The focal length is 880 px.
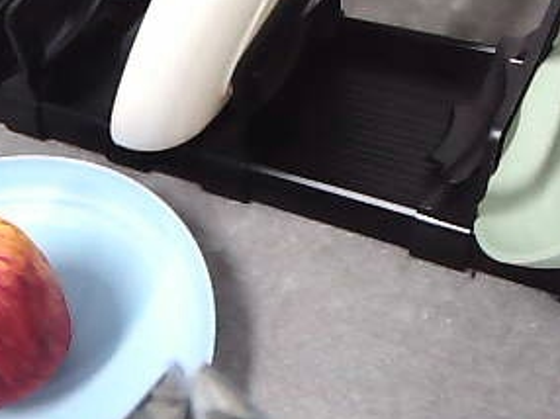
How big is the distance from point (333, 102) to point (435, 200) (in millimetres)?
88

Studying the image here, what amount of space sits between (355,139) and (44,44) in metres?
0.160

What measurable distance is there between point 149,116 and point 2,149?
15.8 cm

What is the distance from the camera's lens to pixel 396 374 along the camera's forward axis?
34.3 cm

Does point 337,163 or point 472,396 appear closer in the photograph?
point 472,396

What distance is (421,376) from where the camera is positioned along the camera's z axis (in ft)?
1.120

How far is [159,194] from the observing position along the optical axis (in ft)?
1.348

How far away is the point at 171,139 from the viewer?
0.338m

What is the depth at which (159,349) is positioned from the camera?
1.154 feet

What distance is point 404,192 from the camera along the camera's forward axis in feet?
1.275

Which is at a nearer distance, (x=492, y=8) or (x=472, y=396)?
(x=472, y=396)

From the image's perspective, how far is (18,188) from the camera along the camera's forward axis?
1.321 ft

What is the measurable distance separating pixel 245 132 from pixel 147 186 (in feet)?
0.201

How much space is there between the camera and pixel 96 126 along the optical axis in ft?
1.356

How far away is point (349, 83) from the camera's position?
435mm

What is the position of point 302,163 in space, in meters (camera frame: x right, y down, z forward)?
(0.010, -0.021, 0.402)

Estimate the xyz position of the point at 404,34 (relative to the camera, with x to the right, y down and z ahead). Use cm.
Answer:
(5.9, -8.3, 43.0)

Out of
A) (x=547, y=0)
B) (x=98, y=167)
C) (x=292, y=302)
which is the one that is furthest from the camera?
(x=547, y=0)

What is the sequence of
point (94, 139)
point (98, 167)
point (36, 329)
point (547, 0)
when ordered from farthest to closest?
point (547, 0) → point (94, 139) → point (98, 167) → point (36, 329)

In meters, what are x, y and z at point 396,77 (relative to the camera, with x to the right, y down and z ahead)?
(0.056, -0.064, 0.434)

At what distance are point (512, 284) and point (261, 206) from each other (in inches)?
4.37

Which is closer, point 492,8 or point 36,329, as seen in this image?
point 36,329

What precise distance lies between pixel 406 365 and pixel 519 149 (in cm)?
10.4
